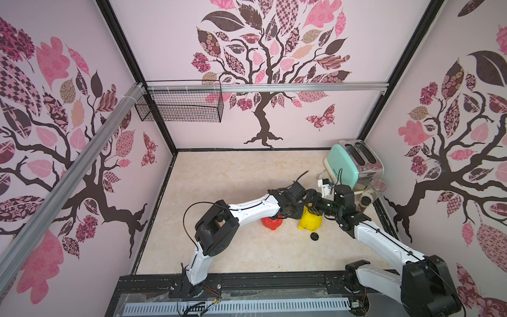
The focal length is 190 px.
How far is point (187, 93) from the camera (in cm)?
93.5
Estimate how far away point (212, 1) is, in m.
0.704
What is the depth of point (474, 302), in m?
0.610
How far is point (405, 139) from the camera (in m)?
0.879
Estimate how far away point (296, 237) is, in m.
0.877
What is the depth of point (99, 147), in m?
0.642
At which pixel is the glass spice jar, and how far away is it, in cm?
(377, 186), 87.8 cm
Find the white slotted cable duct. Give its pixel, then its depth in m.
(172, 308), 0.707 m
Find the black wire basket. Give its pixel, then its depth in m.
(176, 101), 0.968 m
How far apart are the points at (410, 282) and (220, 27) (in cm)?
100.4
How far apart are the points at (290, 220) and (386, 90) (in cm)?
80.2
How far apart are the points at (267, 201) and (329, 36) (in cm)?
73.3
